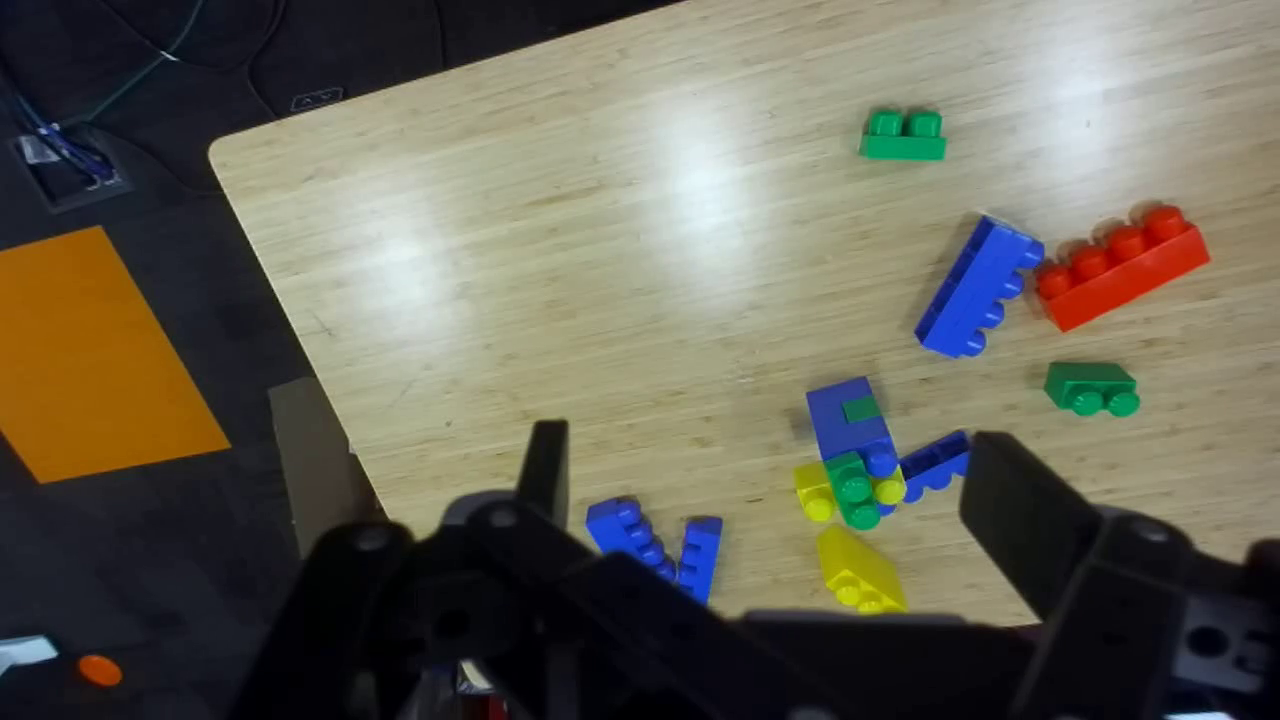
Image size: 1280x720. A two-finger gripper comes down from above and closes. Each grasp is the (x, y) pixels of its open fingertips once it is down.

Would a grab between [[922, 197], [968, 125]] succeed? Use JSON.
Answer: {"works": false, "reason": "slips"}

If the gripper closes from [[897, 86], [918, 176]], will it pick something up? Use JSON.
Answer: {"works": true}

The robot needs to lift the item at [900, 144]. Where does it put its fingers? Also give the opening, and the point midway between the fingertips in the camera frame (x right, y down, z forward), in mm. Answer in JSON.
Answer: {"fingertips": [[895, 164], [903, 97]], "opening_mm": 56, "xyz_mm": [223, -199, 630]}

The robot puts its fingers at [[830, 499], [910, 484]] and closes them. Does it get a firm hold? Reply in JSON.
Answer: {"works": true}

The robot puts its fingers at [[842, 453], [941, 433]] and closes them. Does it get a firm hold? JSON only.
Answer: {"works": false, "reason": "finger_hits_object"}

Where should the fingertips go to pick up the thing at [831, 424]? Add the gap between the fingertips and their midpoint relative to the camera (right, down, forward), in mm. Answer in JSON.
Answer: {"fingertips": [[824, 487], [910, 475]], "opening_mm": 74, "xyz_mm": [200, 104, 644]}

